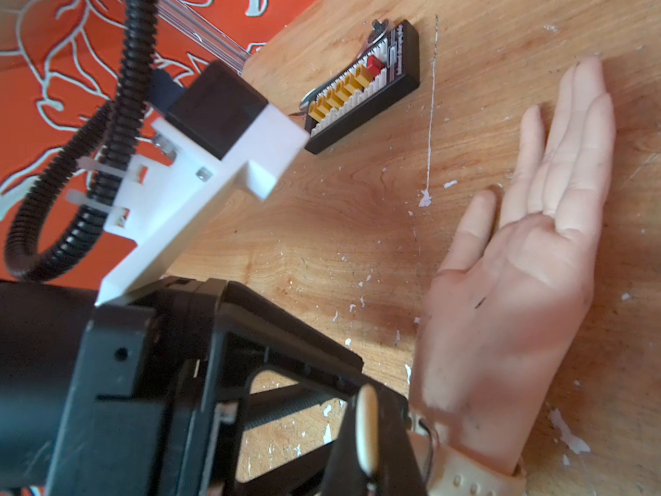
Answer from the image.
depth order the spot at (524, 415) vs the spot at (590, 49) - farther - the spot at (590, 49)
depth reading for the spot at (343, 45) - 42cm
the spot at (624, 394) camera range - 13cm
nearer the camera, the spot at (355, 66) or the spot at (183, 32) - the spot at (355, 66)
